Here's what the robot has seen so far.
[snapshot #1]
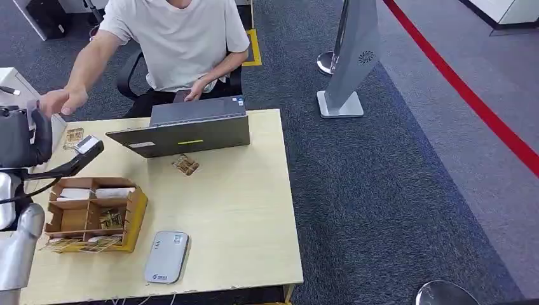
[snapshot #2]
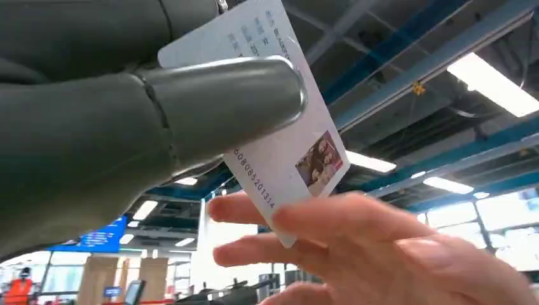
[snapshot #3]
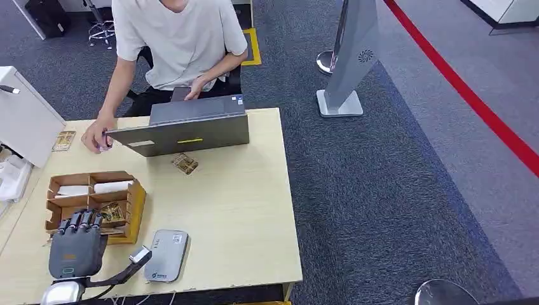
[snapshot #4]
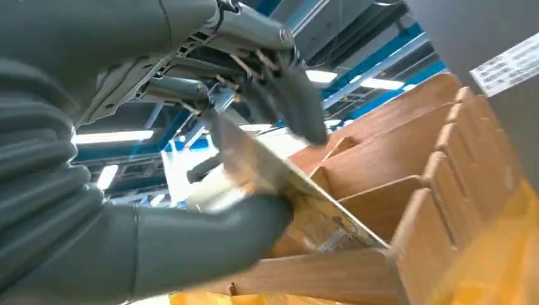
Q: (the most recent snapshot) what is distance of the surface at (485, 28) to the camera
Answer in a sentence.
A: In camera coordinates, the surface at (485, 28) has a depth of 0.7 feet.
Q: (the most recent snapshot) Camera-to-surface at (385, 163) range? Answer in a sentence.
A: The z-distance from the camera to the surface at (385, 163) is 0.6 feet.
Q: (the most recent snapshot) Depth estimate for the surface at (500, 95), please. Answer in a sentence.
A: The range from the camera to the surface at (500, 95) is 0.7 feet.
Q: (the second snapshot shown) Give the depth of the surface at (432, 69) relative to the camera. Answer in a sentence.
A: The distance from the camera to the surface at (432, 69) is 6.8 feet.
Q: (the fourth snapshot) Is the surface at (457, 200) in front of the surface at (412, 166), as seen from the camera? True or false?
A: true
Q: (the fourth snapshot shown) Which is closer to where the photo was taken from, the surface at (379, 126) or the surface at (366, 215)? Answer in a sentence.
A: From the camera's viewpoint, the closer of the surface at (379, 126) and the surface at (366, 215) is the surface at (366, 215).
